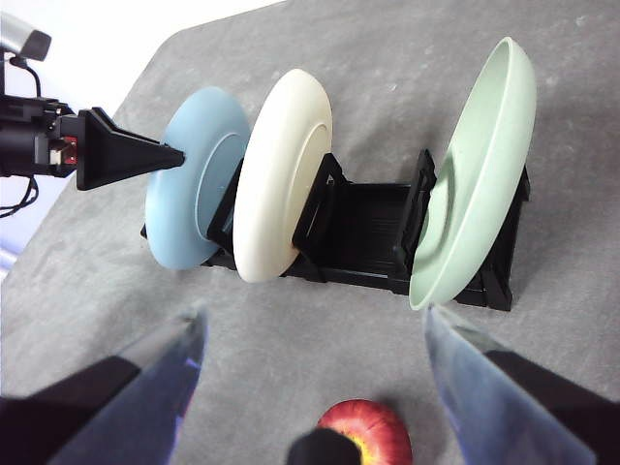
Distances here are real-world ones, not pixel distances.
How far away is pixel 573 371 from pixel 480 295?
0.079 meters

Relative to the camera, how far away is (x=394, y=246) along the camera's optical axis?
347 millimetres

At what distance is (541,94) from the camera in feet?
1.432

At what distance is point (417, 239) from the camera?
1.277 feet

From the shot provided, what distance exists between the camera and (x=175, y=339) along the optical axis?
0.343 feet

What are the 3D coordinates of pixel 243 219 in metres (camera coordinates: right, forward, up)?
(-0.054, 0.318, 0.009)

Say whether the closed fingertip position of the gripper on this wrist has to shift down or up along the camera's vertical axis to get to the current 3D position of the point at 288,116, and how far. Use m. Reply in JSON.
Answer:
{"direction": "up", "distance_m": 0.110}

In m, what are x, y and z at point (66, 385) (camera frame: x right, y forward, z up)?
(-0.048, 0.083, -0.029)

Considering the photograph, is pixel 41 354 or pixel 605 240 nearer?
pixel 605 240

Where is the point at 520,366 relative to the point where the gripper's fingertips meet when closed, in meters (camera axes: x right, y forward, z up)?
(0.044, -0.040, -0.003)

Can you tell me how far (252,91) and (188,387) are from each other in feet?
2.130

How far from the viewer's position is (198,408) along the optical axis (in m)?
0.445

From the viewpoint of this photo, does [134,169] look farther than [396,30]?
No

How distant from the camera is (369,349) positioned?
39.0 centimetres

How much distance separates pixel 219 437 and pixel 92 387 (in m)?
0.377

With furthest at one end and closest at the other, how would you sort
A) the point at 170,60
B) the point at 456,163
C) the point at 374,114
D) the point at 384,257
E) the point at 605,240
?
the point at 170,60 → the point at 374,114 → the point at 384,257 → the point at 456,163 → the point at 605,240

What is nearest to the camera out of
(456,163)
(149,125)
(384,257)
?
(456,163)

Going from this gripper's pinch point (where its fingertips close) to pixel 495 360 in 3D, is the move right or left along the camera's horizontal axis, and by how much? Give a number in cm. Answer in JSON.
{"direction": "right", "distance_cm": 3.9}

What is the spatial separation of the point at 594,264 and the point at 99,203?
734 mm

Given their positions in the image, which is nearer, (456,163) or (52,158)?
(52,158)

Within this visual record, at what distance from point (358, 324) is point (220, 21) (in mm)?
760

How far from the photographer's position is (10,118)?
320 mm

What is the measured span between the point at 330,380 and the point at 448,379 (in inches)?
11.58

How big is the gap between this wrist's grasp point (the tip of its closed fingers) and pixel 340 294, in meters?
0.303

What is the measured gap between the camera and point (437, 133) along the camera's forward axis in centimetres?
47.8

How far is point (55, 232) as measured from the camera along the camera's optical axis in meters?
0.785

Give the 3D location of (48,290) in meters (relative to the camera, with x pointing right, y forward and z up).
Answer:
(-0.428, 0.699, -0.094)
